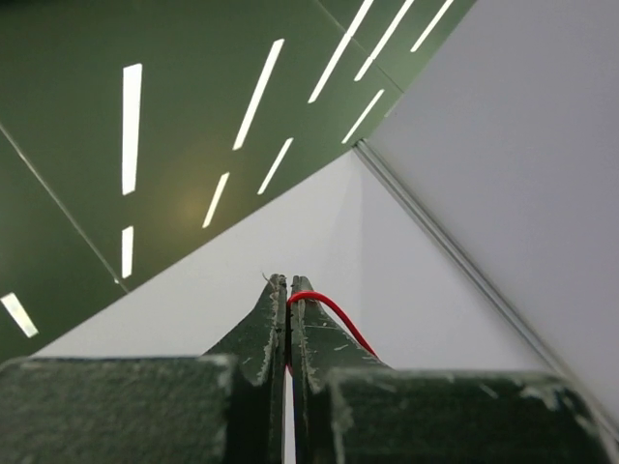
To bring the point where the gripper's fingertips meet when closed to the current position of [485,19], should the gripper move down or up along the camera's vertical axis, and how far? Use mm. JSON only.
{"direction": "up", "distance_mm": 402}

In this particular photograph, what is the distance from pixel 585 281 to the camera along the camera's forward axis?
2.870 ft

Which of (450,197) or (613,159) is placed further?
(450,197)

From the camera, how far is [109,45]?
5.113 feet

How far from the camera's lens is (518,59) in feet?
2.48

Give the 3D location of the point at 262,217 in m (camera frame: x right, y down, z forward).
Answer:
(-0.105, -0.033, 0.919)

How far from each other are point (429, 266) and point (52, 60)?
146.3 cm

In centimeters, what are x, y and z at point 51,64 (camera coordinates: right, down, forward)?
(-92.9, -60.4, 144.7)

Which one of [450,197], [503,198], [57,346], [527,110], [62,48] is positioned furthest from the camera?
[62,48]

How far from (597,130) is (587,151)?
39mm

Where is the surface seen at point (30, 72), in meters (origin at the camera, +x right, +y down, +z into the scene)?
(-0.986, -0.562, 1.415)

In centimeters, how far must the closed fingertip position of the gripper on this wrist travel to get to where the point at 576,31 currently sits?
76.4

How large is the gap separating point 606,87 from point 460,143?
0.910 feet

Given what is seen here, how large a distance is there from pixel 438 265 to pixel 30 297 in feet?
4.58

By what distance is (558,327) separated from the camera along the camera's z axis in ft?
3.19

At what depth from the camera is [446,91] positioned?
87.8cm

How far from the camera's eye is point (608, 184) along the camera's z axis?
0.76 m

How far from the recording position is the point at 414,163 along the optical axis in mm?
1029

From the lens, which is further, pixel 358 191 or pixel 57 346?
pixel 358 191

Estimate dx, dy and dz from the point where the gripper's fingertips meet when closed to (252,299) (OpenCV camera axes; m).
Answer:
(-0.107, 0.114, 0.680)

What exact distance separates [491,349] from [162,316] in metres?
0.74

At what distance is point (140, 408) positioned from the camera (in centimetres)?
3.2

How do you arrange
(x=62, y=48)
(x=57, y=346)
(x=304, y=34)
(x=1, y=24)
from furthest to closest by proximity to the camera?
(x=304, y=34) > (x=62, y=48) > (x=1, y=24) > (x=57, y=346)

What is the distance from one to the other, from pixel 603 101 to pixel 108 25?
1.60m

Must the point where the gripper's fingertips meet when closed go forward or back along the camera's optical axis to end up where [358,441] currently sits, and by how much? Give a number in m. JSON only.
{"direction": "back", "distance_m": 0.118}

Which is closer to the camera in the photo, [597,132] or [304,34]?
[597,132]

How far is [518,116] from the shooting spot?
2.638 feet
